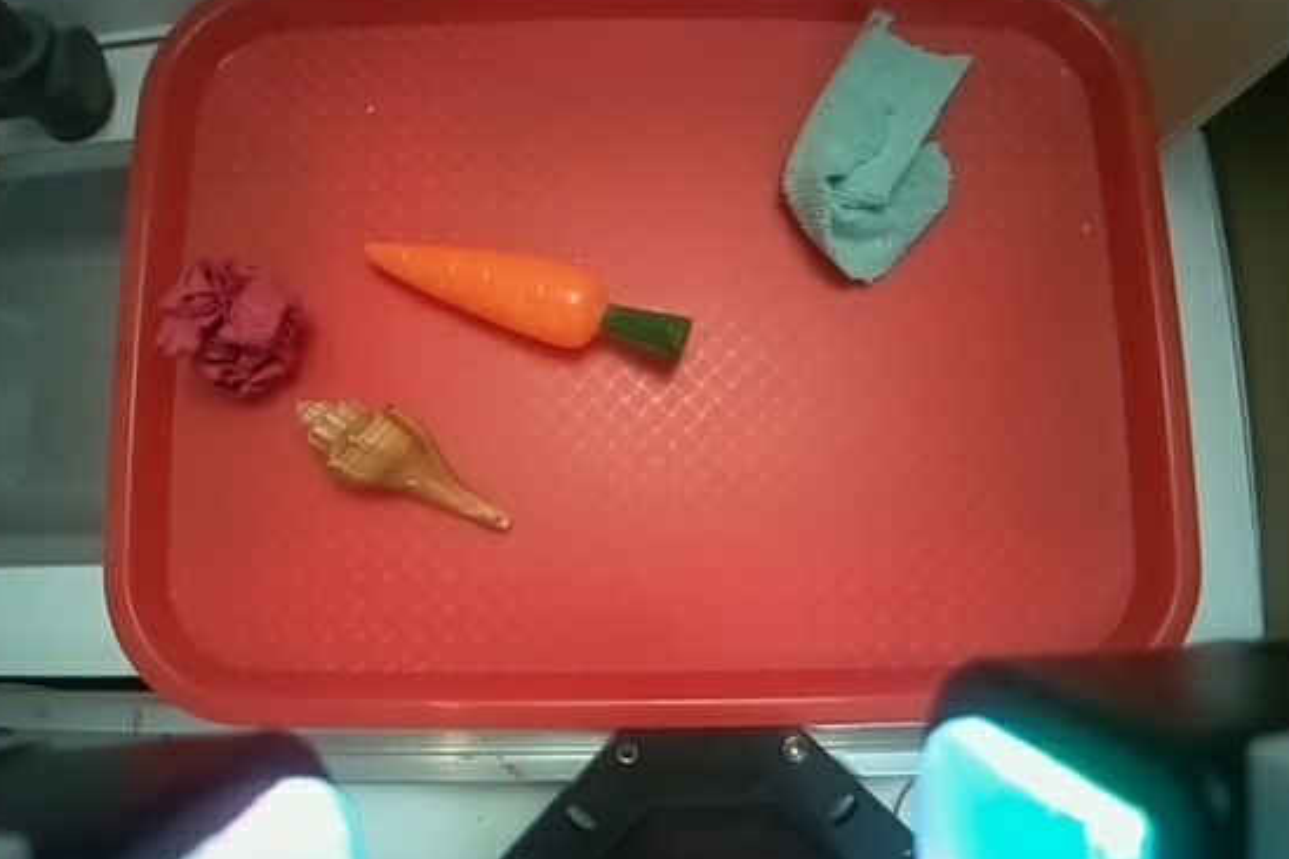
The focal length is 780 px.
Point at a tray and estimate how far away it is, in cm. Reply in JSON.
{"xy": [873, 518], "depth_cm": 29.1}
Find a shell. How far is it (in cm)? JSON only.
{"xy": [391, 457], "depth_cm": 26.6}
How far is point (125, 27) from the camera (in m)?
0.31
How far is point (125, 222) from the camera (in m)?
0.29
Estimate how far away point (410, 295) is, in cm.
29.4
